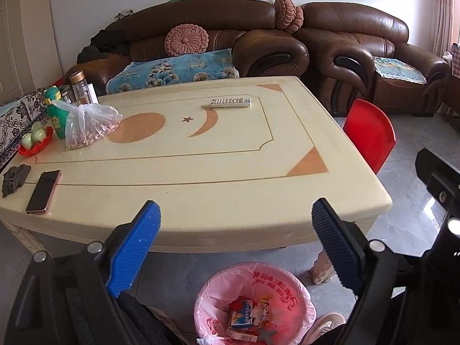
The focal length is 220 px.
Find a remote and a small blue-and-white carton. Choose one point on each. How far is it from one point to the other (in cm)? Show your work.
Remote: pixel (231, 102), depth ≈ 73.5 cm
Small blue-and-white carton: pixel (243, 313), depth ≈ 51.4 cm
Difference in the image plane ≈ 64.9 cm
Depth difference = 73.5 - 51.4 = 22.1 cm
Total distance = √(difference in the image plane² + depth difference²) = √(64.9² + 22.1²) = 68.6 cm
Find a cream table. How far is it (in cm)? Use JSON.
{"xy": [202, 165], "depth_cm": 49.9}
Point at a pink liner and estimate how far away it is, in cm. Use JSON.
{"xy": [286, 287], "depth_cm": 45.9}
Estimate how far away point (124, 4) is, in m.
1.730
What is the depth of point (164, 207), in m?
0.402
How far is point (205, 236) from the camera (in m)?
0.362
